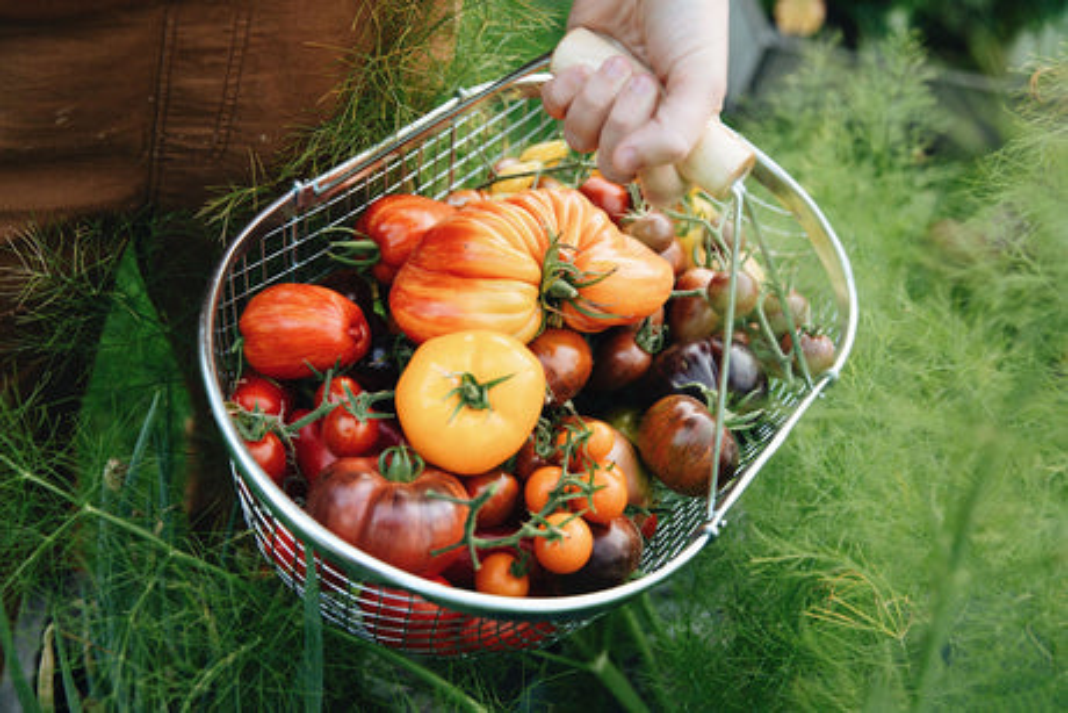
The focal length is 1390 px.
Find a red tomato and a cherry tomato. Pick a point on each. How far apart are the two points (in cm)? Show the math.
Red tomato: at (393, 509), depth ≈ 62.8 cm
Cherry tomato: at (686, 444), depth ≈ 70.7 cm
Difference across the image ≈ 14.3 cm
Depth difference = 70.7 - 62.8 = 7.9 cm
Total distance = √(difference across the image² + depth difference²) = √(14.3² + 7.9²) = 16.3 cm
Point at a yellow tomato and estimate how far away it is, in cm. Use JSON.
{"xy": [470, 400], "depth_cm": 65.2}
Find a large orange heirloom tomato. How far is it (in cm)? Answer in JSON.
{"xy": [528, 270], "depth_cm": 70.2}
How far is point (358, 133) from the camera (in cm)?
78.0
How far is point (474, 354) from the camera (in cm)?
66.4
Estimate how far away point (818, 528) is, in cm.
80.9
